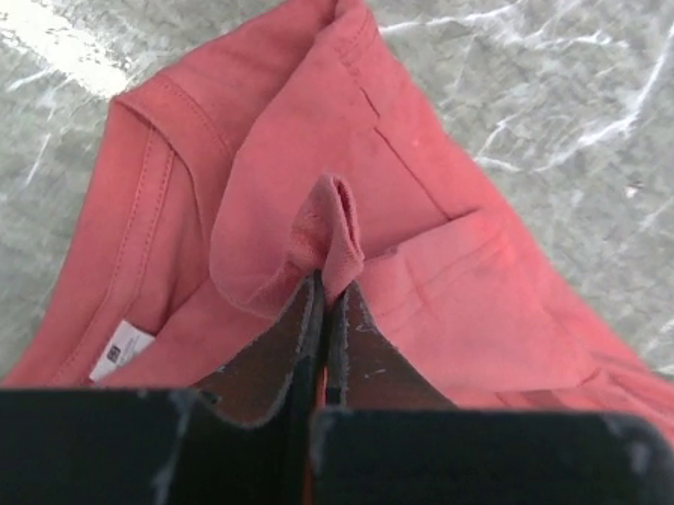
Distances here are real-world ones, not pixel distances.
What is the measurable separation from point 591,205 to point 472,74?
0.376ft

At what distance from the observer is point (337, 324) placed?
114mm

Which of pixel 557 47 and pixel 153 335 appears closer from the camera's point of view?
pixel 153 335

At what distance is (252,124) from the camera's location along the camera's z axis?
23.8 centimetres

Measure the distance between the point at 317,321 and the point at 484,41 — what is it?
0.23m

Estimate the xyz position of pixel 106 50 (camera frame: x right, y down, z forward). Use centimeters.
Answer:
(-8.6, -7.5, 21.8)

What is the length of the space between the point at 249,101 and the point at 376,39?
2.41 inches

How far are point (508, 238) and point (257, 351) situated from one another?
9.01 inches

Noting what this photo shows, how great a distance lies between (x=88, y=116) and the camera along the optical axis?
22.0 centimetres

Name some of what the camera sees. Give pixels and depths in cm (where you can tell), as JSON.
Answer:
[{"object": "collar", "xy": [330, 232]}, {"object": "white label", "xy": [122, 345], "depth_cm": 23.2}]

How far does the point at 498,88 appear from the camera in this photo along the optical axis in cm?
29.7

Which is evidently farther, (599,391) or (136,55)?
(599,391)

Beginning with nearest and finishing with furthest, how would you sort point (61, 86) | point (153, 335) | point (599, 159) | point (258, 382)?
point (258, 382) → point (61, 86) → point (153, 335) → point (599, 159)

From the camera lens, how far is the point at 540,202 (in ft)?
1.06

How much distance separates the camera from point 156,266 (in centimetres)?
23.2

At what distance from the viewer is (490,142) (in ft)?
0.99

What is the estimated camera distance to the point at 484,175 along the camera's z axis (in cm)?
29.0

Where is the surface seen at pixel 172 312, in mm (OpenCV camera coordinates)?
(-66, 24, 240)
